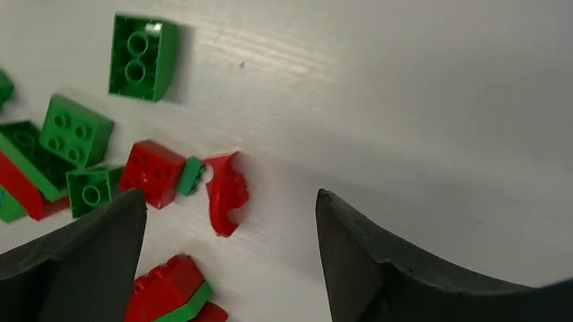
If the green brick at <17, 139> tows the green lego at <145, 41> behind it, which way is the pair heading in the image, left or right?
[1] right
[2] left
[2]
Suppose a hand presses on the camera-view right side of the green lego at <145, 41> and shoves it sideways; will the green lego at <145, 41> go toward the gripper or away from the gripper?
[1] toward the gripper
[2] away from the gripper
[2]
